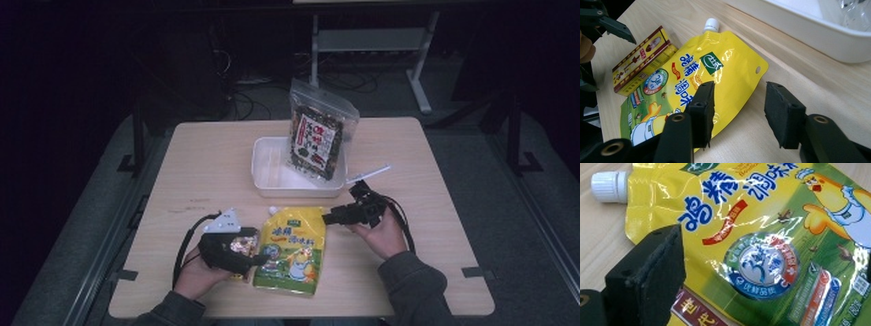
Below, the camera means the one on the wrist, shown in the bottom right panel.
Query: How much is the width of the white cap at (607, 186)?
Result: It measures about 2.2 centimetres.
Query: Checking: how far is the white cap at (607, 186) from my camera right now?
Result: 16.7 centimetres, roughly.
